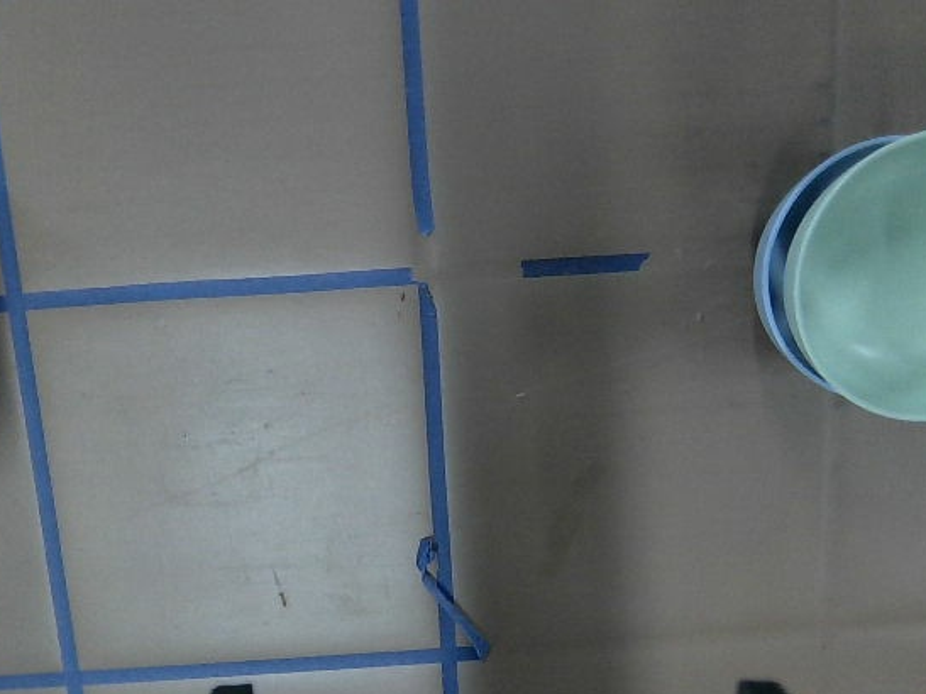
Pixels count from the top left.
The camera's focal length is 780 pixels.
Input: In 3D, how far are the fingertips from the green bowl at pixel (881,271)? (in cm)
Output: About 39.2 cm
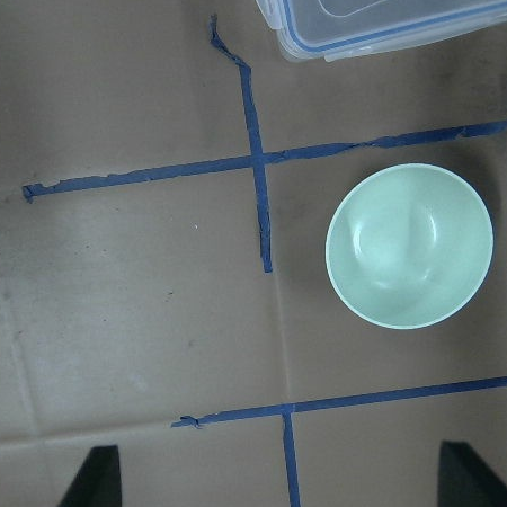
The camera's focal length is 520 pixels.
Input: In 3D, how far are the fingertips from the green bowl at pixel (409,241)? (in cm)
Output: About 35.0 cm
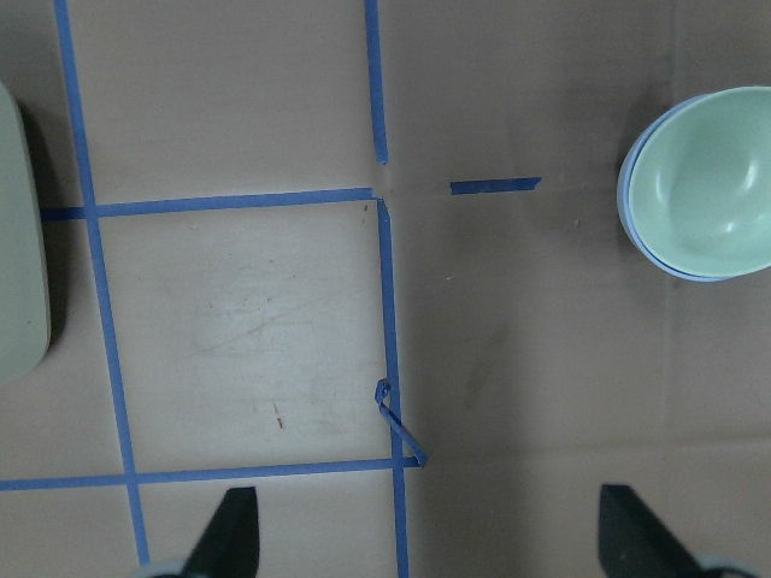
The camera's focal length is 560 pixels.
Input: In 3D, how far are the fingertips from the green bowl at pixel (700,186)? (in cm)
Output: About 39.1 cm
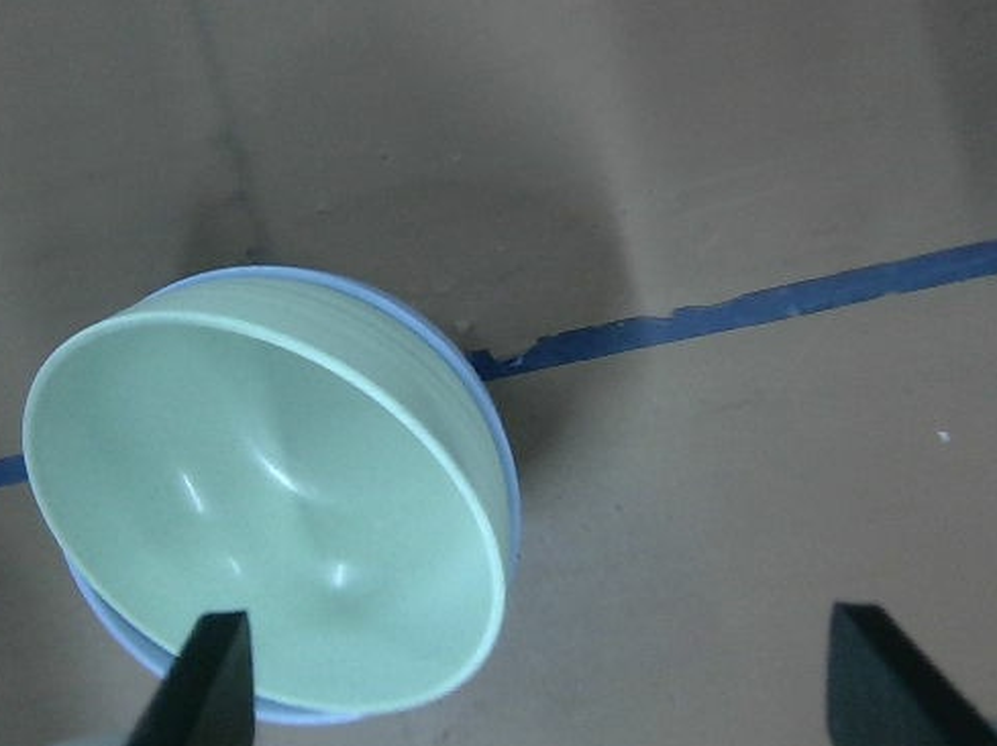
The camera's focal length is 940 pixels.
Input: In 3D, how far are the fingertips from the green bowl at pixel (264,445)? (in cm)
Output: About 15.7 cm
